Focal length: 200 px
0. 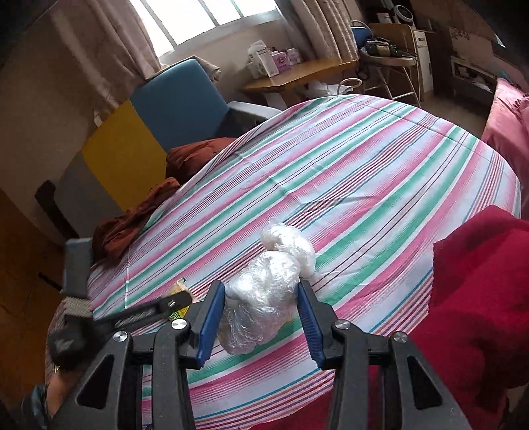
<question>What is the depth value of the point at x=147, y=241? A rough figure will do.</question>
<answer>16 inches</answer>
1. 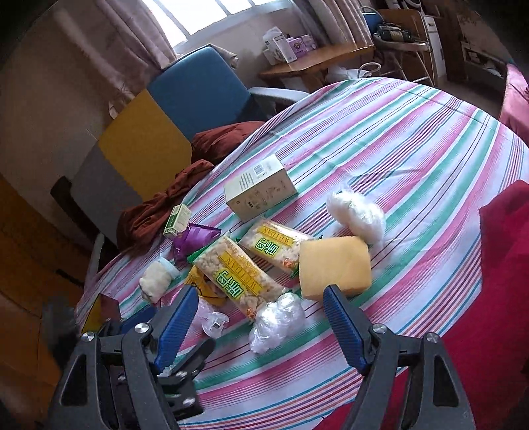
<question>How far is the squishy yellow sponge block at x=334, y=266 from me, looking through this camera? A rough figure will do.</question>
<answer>7 inches</answer>
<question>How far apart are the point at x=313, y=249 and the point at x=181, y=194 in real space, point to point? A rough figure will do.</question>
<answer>14 inches</answer>
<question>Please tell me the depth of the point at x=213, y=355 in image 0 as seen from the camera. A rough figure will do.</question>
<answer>8 inches</answer>
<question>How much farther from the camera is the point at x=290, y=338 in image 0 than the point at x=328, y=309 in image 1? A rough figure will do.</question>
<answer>3 inches</answer>
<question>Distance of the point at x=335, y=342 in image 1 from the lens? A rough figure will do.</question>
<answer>7 inches</answer>
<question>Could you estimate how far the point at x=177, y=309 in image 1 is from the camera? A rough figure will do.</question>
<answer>3 inches</answer>
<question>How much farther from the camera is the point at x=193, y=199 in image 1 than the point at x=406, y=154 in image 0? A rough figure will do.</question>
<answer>7 inches</answer>
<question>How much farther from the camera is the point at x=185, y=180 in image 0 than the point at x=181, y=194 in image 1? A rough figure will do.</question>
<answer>7 inches</answer>
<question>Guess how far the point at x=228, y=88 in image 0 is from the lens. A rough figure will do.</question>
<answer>41 inches</answer>
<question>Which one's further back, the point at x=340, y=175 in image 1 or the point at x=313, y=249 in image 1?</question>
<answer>the point at x=340, y=175 in image 1</answer>
